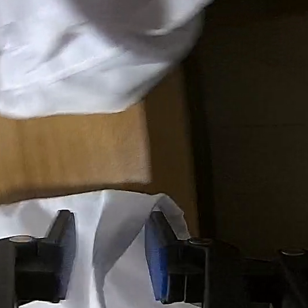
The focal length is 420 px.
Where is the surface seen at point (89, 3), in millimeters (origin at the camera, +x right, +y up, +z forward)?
(-18, 42, 114)

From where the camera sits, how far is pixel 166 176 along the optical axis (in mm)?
175

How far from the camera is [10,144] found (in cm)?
26.8

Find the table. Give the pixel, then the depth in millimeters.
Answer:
(29, 147), 248 millimeters

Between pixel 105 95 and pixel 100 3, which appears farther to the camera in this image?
pixel 105 95

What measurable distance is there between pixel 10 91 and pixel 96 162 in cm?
5.7

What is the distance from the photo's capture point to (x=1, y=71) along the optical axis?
209 millimetres

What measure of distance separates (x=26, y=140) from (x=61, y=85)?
107mm

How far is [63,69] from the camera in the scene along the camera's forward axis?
14.1 cm

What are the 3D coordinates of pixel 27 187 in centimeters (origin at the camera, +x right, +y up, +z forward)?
(-7.9, -2.2, 26.2)

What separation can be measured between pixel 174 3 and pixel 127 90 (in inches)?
1.55

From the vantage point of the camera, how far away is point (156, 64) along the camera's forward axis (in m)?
0.132

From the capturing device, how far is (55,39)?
128 mm

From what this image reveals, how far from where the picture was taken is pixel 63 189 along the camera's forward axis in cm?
22.6

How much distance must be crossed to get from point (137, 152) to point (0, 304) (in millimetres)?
104

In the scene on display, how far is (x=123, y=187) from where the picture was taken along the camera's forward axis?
0.604 ft
